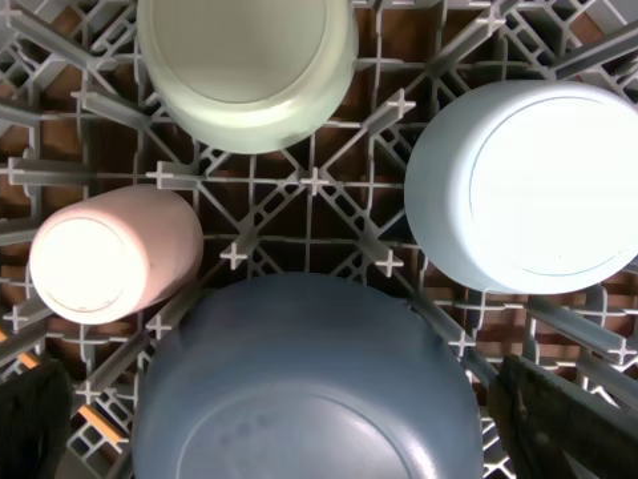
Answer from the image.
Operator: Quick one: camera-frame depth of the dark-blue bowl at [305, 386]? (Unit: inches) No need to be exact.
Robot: Depth: 8 in.
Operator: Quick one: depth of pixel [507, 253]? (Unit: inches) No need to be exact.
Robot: Depth: 8 in.
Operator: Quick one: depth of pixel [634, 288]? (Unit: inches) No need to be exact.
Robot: Depth: 12 in.
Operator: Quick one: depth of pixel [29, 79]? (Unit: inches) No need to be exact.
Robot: Depth: 10 in.
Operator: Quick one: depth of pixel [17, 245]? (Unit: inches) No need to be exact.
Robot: Depth: 11 in.
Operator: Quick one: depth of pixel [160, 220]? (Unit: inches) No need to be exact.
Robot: Depth: 9 in.
